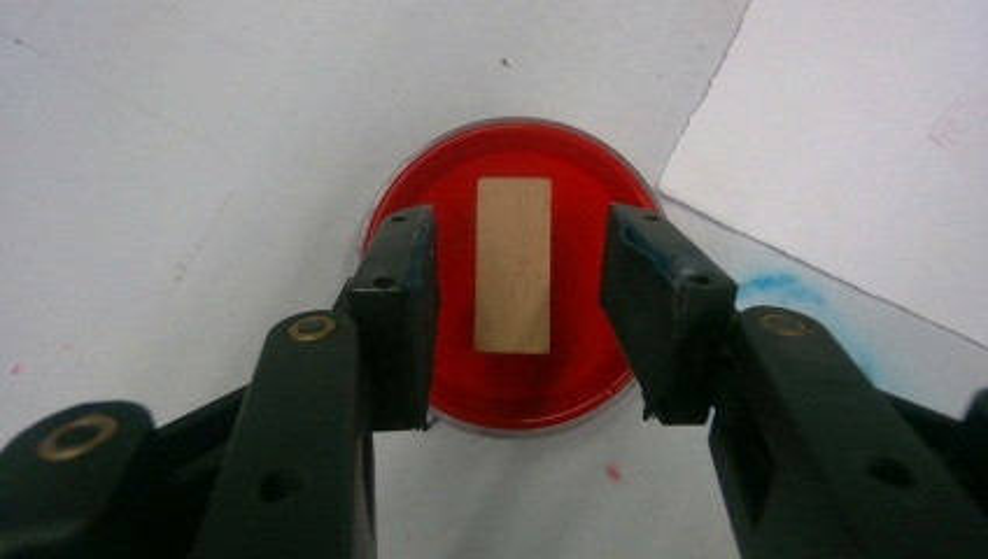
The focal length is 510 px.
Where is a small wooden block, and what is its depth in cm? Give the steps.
Pixel: (516, 264)
Endpoints: (511, 353), (514, 178)
Size in pixels = sqrt((514 - 511)^2 + (353 - 178)^2) = 175 px
Actual size: about 3.3 cm
Distance = focal length * actual size / size in pixels = 510 * 3.3 / 175 = 9.6 cm
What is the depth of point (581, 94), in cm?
14.0
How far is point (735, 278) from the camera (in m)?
0.14
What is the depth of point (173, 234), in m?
0.14
